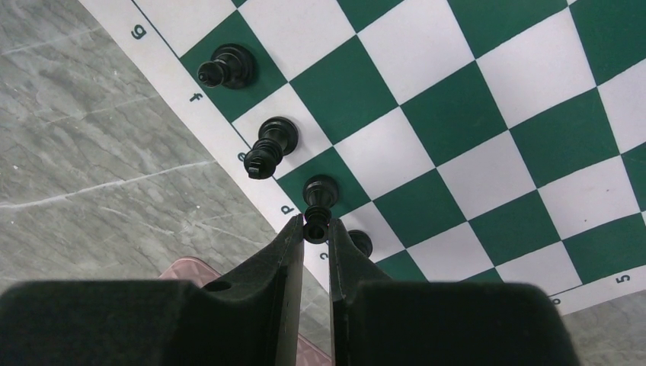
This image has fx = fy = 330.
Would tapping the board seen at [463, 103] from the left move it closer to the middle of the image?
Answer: no
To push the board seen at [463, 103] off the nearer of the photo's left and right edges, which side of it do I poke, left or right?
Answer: left
